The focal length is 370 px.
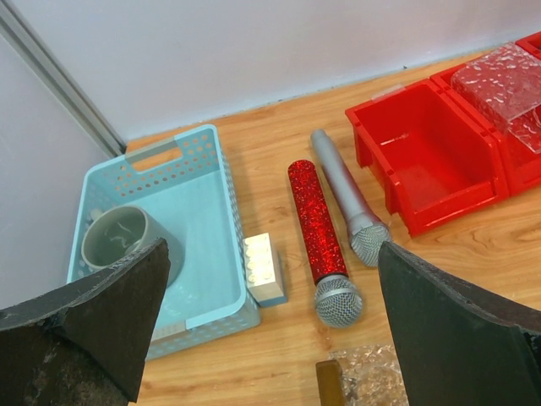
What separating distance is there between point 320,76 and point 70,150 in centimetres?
44.6

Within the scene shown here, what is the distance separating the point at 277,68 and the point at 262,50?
0.04 meters

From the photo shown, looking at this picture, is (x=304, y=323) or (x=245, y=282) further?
(x=304, y=323)

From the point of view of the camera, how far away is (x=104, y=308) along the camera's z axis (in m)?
0.09

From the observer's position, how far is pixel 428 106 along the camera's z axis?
1.573ft

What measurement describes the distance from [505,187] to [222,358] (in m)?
0.37

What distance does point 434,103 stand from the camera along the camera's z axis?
466 millimetres

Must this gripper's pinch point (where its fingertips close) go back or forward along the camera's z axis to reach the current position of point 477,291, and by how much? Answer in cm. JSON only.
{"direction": "back", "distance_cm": 5.5}

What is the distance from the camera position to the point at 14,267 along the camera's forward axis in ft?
1.54

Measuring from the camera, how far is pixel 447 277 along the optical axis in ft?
0.34

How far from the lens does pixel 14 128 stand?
517 millimetres

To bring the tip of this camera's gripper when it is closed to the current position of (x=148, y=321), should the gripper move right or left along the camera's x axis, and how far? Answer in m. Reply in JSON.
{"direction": "left", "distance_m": 0.043}

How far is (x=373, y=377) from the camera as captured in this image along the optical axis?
0.31 m

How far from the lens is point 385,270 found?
0.460 ft

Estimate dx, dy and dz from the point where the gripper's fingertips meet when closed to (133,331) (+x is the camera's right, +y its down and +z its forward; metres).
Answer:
(-0.043, 0.020, -0.037)

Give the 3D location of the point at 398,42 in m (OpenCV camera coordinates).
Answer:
(0.213, -0.267, 0.603)

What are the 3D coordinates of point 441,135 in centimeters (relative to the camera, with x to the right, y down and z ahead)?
(22.3, -8.8, 47.1)

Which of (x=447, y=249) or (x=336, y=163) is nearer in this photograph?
(x=447, y=249)

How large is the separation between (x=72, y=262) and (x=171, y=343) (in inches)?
6.33

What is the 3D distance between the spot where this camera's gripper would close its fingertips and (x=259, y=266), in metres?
0.26

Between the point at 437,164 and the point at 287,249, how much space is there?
227 mm

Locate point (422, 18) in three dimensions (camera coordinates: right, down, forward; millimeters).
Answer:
(241, -294, 574)

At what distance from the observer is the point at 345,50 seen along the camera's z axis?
61.1cm

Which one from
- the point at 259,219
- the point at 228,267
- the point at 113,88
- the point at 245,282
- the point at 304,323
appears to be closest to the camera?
the point at 245,282

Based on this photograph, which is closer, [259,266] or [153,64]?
[259,266]

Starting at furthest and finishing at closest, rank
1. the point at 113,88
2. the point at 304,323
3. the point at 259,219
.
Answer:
the point at 113,88 > the point at 259,219 > the point at 304,323

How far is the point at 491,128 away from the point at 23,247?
598 mm
